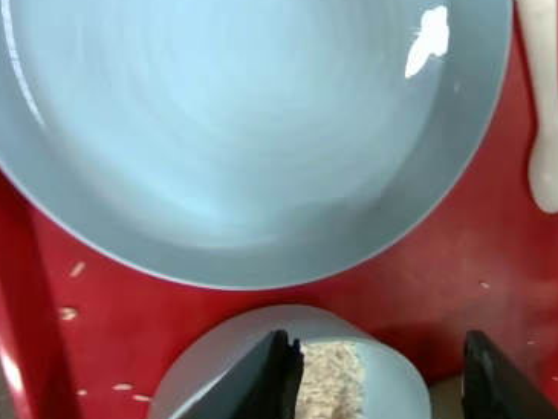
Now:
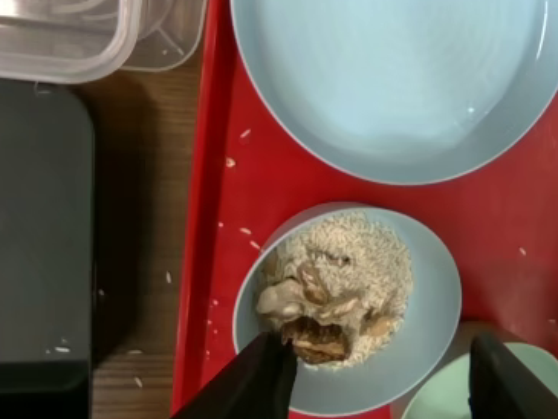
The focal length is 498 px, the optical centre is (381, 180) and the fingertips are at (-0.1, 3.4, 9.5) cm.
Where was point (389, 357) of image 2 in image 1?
out of view
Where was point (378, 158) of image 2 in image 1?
[279, 244]
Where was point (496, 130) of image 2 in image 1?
[430, 164]
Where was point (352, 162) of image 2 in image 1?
[242, 268]
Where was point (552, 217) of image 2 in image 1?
[511, 236]
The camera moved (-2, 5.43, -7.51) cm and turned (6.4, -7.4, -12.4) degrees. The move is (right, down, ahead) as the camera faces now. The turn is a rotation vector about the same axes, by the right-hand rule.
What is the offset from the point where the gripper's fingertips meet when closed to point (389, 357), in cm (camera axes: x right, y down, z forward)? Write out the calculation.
In image 1: out of view, so can't triangulate
Estimated depth ~ 29.3 cm
Right of the camera = (x - centre x) * depth / focal length = (389 - 381) * 29.3 / 498 = 0.5 cm
Down from the camera = (y - centre y) * depth / focal length = (357 - 180) * 29.3 / 498 = 10.4 cm
From the fingertips = (right, down, depth) - fingertips = (0.5, 10.4, 29.3) - (-0.1, 3.4, 9.5) = (0.6, 7.0, 19.8) cm
Between the fingers? no
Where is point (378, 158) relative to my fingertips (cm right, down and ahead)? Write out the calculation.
In image 1: (279, 244)
Lens distortion: small
Without the rotation = (279, 244) rotated by (-6.4, 7.4, 12.4) degrees = (326, 283)
Shift in y = 283 - 158 = 125 px
Pixels from centre = 283 - 180 = 103 px
Depth = (focal length * move down - pixels from centre * move ahead) / shift = (498 * 5.43 - 103 * (-7.51)) / 125 = (2704.14 - (-773.53)) / 125 = 3477.67 / 125 = 27.8 cm
Right of the camera = (x - centre x) * depth / focal length = (378 - 381) * 27.8 / 498 = -0.2 cm
Down from the camera = (y - centre y) * depth / focal length = (158 - 180) * 27.8 / 498 = -1.2 cm
From the fingertips = (right, down, depth) - fingertips = (-0.2, -1.2, 27.8) - (-0.1, 3.4, 9.5) = (-0.1, -4.6, 18.3) cm
Between the fingers? no
